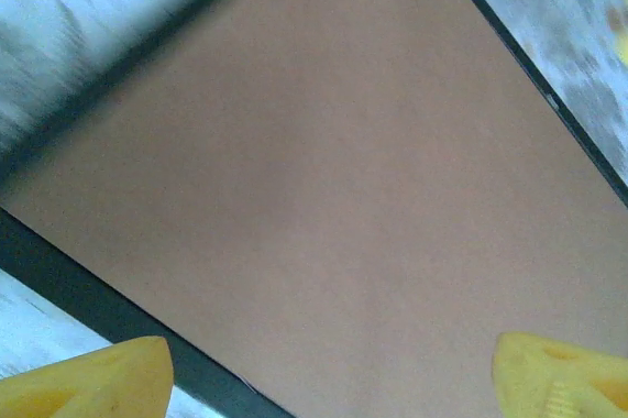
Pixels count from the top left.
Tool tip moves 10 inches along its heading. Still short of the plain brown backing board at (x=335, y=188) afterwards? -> No.
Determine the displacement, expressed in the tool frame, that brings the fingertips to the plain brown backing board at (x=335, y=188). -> Right by 0.2 inches; down by 1.2 inches; forward by 6.0 inches.
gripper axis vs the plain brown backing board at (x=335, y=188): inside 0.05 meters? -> Yes.
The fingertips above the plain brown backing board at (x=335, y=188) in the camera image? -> No.
